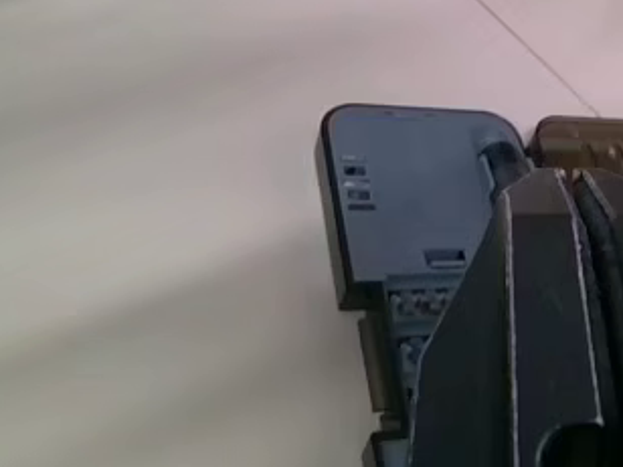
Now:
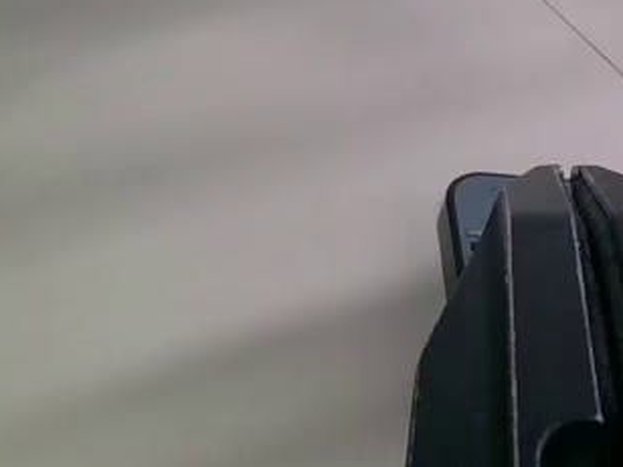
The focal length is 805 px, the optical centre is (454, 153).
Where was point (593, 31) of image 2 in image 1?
out of view
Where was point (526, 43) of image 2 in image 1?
out of view
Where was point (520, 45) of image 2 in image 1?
out of view
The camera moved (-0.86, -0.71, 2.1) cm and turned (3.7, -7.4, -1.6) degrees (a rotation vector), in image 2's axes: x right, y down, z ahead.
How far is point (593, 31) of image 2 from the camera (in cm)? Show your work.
Match in image 1: out of view, so can't triangulate
Depth ≈ 41.3 cm
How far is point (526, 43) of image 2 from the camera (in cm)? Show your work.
Match in image 1: out of view, so can't triangulate
Depth ≈ 38.8 cm
